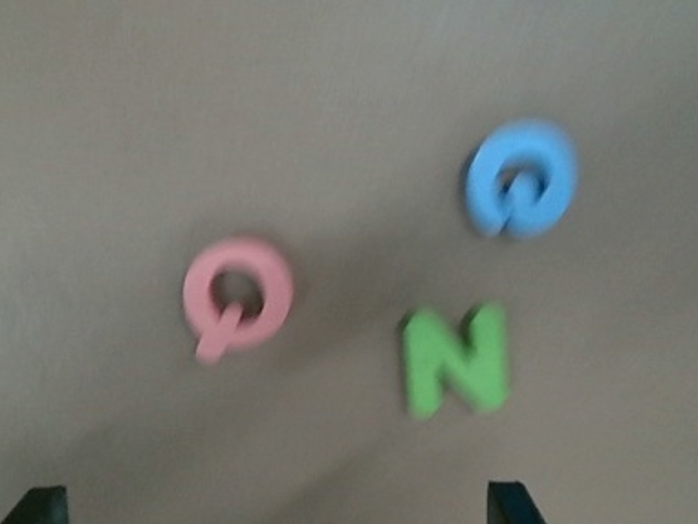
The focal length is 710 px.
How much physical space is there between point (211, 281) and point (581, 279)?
0.114 meters

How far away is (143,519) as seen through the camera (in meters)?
0.231

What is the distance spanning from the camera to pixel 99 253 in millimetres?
218

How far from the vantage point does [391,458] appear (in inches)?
9.04

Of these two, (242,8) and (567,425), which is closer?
(242,8)

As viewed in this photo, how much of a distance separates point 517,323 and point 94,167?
0.140m

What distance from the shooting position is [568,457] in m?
0.230

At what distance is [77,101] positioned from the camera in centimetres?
21.1

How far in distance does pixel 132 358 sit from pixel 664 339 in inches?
6.58

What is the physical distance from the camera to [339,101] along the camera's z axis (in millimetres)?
213

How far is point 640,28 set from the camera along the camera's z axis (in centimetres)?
21.1

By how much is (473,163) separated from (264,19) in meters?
0.076

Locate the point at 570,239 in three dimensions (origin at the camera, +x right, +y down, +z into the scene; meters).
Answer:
(0.068, -0.007, 0.221)

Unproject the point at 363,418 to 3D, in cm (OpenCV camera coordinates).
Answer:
(0.5, 5.0, 22.8)

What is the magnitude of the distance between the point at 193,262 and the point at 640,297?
5.44 inches

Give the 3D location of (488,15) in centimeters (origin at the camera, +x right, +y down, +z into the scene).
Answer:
(4.1, -7.4, 21.0)

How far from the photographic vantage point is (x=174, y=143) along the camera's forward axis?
8.43 inches

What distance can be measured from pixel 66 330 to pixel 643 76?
0.194 metres

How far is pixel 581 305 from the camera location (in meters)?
0.224
